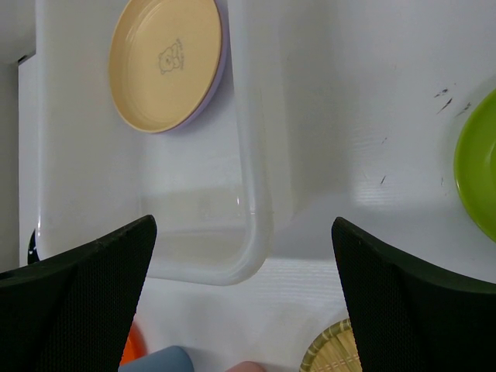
The lateral move that lines the hand up with the lime green plate at 474,154 is 17.4 centimetres to the right.
Along where the gripper points, the separation between its tips and the lime green plate at 474,154 is 8.6 centimetres.
